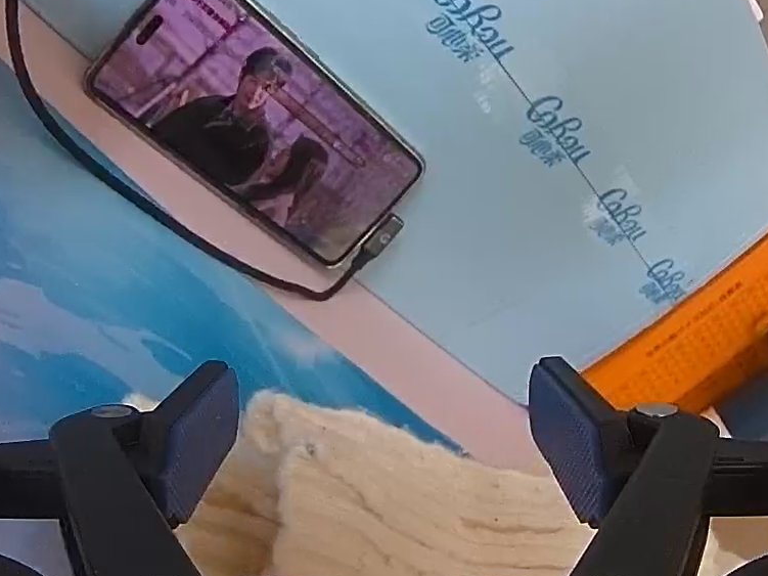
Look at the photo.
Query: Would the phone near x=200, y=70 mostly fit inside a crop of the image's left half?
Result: Yes
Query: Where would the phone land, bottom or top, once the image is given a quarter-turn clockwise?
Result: Top
